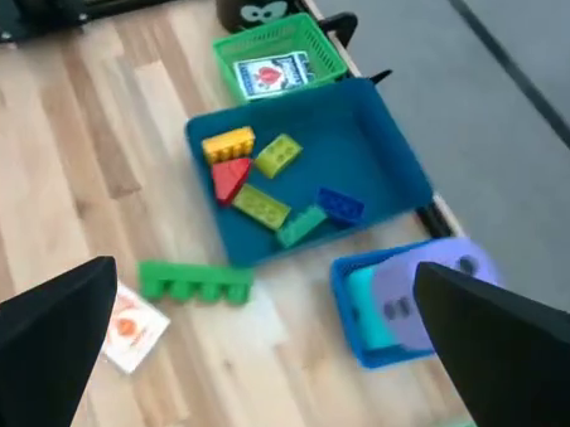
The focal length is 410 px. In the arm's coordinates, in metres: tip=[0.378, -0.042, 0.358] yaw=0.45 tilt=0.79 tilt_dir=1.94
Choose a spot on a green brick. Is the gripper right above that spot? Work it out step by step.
Green brick: pixel (194, 282)
Spot straight below the gripper: (212, 361)
Offset right in the image: about -0.021 m
Offset up in the image: about 0.080 m
Image right, in the arm's axes = (cos(yaw), sin(yaw)) = (cos(0.45), sin(0.45)) = (0.900, 0.435)
Image up, in the arm's axes = (-sin(yaw), cos(yaw)) = (-0.435, 0.900)
Move = offset right * image right + offset up * image up = -0.021 * (0.900, 0.435) + 0.080 * (-0.435, 0.900) = (-0.054, 0.063) m
Goal = tip + move = (0.378, -0.042) + (-0.054, 0.063) = (0.324, 0.021) m
Length of the move = sqrt((-0.054)^2 + 0.063^2) = 0.083 m
Lined up (within 0.02 m)? 0.083 >= 0.02, so no
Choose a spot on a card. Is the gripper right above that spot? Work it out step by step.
Card: pixel (131, 328)
Spot straight below the gripper: (212, 361)
Offset right in the image: about -0.086 m
Offset up in the image: about 0.031 m
Image right, in the arm's axes = (cos(yaw), sin(yaw)) = (cos(0.45), sin(0.45)) = (0.900, 0.435)
Image up, in the arm's axes = (-sin(yaw), cos(yaw)) = (-0.435, 0.900)
Move = offset right * image right + offset up * image up = -0.086 * (0.900, 0.435) + 0.031 * (-0.435, 0.900) = (-0.091, -0.010) m
Goal = tip + move = (0.378, -0.042) + (-0.091, -0.010) = (0.287, -0.052) m
Length of the move = sqrt((-0.091)^2 + (-0.010)^2) = 0.092 m
Lined up (within 0.02 m)? 0.092 >= 0.02, so no
